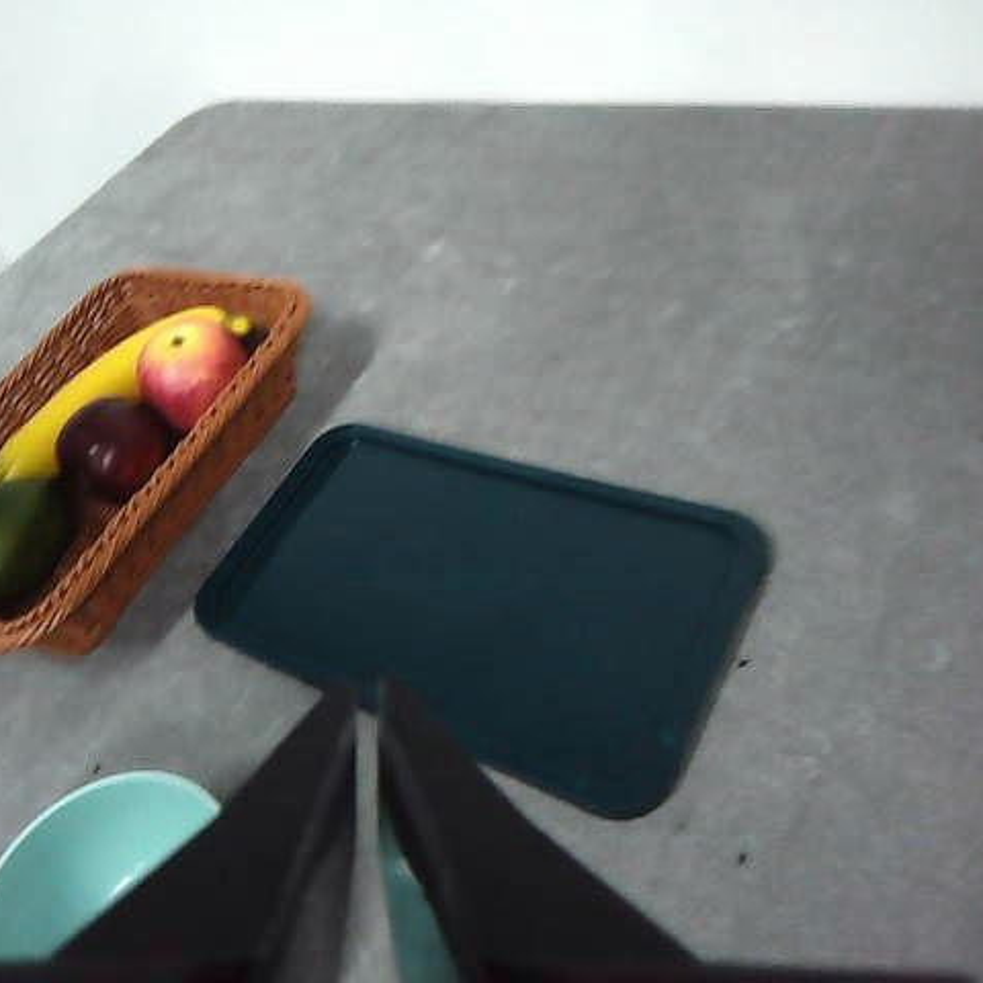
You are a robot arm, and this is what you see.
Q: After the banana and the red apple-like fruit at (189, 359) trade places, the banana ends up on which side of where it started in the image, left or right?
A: Right
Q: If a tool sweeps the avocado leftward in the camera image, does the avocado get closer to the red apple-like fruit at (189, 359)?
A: No
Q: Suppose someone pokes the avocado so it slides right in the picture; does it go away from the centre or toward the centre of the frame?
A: Toward the centre
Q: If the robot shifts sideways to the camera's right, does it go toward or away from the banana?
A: Away from
